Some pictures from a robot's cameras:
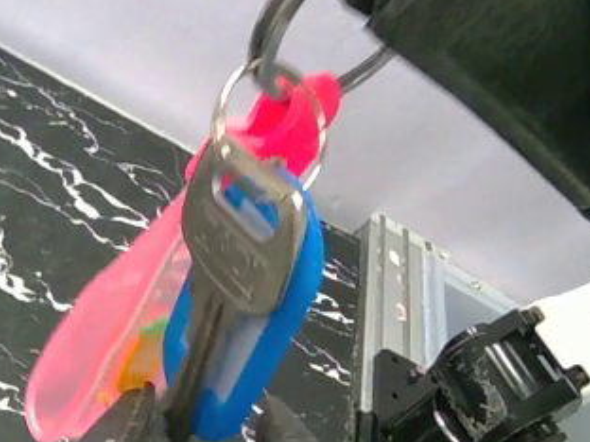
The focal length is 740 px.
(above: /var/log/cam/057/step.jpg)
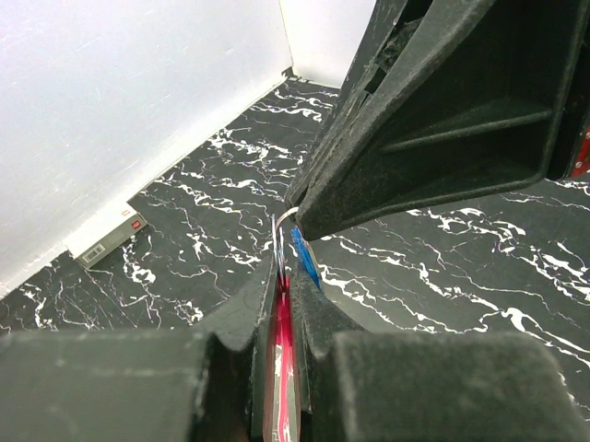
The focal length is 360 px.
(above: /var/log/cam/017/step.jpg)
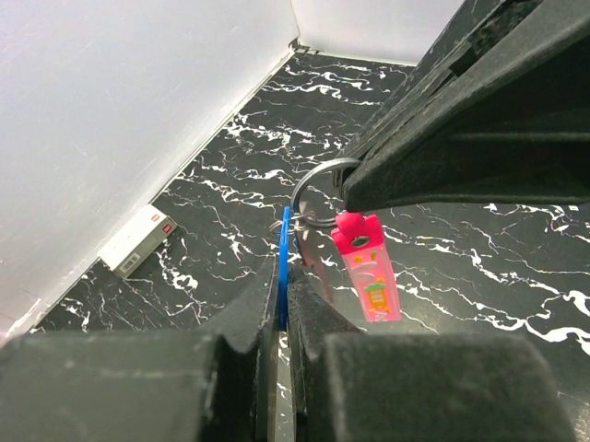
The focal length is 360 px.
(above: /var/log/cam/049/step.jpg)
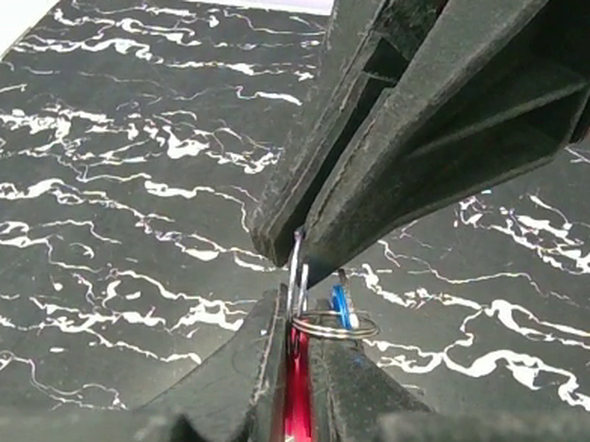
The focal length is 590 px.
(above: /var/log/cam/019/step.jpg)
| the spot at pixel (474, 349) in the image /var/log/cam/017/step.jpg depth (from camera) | 0.033 m |
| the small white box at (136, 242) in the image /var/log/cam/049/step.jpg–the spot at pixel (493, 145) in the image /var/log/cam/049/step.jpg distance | 0.528 m |
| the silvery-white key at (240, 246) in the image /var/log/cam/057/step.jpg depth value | 0.100 m |
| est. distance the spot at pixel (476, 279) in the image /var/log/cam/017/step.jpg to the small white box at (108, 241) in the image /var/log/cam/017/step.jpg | 0.516 m |
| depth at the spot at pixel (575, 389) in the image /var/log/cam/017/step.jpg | 0.311 m |
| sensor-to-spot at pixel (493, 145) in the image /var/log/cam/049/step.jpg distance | 0.108 m |
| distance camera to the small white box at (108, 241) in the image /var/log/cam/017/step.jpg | 0.559 m |
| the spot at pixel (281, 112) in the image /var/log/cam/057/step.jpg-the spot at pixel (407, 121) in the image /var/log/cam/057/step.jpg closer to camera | the spot at pixel (281, 112) in the image /var/log/cam/057/step.jpg |
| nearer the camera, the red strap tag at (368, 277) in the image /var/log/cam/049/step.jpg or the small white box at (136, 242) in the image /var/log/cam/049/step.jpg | the red strap tag |
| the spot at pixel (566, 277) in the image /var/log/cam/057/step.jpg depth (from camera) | 0.810 m |
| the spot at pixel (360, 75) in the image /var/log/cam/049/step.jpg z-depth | 0.677 m |
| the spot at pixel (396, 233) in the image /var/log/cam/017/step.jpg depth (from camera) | 0.469 m |
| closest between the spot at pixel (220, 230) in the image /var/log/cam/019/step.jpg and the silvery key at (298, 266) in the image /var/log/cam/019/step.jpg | the silvery key at (298, 266) in the image /var/log/cam/019/step.jpg |
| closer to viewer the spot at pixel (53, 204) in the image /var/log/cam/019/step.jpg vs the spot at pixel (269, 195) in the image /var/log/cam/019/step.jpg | the spot at pixel (269, 195) in the image /var/log/cam/019/step.jpg |
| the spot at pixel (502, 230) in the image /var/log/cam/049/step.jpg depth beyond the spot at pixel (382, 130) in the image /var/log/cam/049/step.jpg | 0.317 m |
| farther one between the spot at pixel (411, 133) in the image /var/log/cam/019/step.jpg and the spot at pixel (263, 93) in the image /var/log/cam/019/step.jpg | the spot at pixel (263, 93) in the image /var/log/cam/019/step.jpg |
